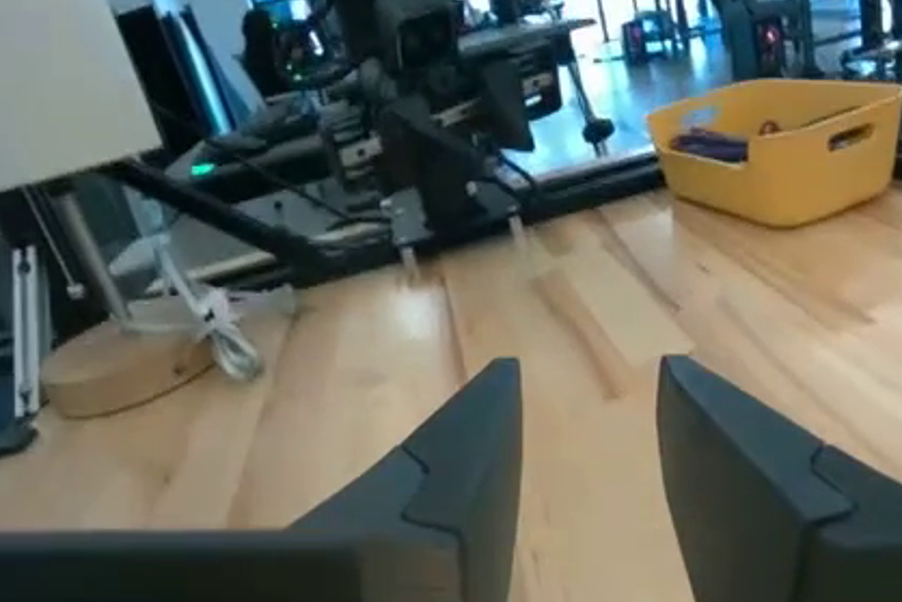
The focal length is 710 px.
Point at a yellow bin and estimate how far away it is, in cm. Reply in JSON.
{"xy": [780, 145], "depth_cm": 50.7}
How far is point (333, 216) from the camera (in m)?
0.88
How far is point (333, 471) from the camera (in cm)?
37.9
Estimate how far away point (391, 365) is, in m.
0.48
